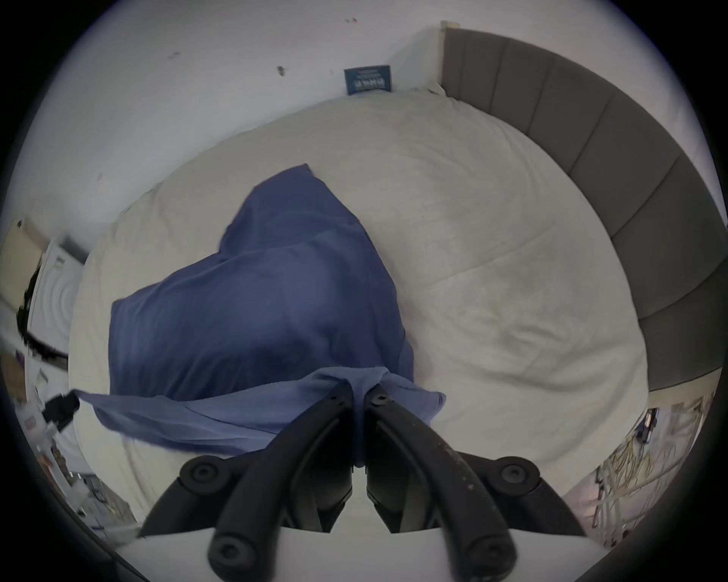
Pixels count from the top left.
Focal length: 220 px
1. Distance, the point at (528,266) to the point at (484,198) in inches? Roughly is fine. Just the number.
5
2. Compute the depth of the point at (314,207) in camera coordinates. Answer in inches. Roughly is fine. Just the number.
12
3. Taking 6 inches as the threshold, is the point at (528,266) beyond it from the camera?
yes
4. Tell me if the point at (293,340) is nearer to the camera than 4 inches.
no
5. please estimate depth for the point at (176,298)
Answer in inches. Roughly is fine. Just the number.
11
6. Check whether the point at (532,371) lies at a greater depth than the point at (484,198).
no
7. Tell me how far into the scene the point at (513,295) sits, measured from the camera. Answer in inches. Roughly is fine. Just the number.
9
